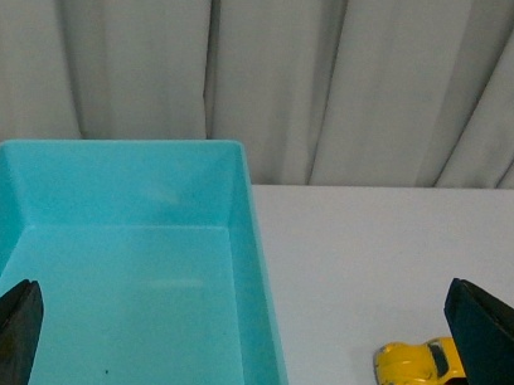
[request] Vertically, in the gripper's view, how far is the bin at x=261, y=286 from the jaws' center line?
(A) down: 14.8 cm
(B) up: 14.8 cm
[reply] (A)
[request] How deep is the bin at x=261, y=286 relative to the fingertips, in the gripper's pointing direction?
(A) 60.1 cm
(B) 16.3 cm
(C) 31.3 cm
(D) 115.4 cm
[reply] (B)
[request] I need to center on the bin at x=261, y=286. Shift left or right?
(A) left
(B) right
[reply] (B)
